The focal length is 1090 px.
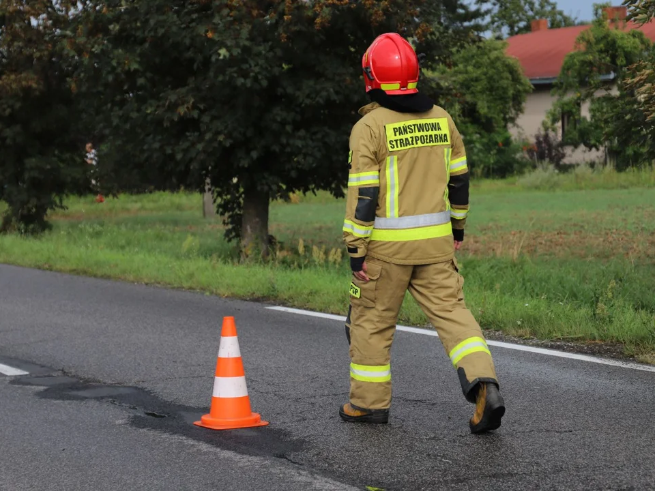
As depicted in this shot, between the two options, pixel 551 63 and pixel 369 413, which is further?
pixel 551 63

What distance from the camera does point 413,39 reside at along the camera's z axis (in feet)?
47.8

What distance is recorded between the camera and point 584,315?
8944 millimetres

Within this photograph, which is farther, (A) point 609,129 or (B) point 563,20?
(B) point 563,20

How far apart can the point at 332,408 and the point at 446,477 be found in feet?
4.93

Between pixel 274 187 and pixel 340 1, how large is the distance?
2.77m

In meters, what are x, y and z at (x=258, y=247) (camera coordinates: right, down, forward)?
(-0.96, 0.03, 15.34)

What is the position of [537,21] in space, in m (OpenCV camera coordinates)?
(11.71, -12.48, 60.98)

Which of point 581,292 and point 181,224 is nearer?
point 581,292

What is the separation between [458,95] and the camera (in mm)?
15230

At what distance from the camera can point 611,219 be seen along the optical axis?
68.9ft

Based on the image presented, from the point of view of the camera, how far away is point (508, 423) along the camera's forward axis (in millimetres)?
5873

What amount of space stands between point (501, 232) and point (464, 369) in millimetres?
14256

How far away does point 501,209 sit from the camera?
2681 cm

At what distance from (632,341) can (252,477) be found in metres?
4.05

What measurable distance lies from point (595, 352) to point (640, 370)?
2.47 feet

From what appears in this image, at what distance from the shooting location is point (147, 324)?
971 centimetres

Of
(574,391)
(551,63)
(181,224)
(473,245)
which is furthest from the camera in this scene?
(551,63)

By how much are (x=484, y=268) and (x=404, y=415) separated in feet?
22.1

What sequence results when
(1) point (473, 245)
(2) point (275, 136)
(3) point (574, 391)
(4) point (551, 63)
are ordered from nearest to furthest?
(3) point (574, 391), (2) point (275, 136), (1) point (473, 245), (4) point (551, 63)

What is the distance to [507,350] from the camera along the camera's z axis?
8.08 m

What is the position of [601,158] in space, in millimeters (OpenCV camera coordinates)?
(10608, -3369, 42462)

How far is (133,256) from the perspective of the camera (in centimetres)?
1516
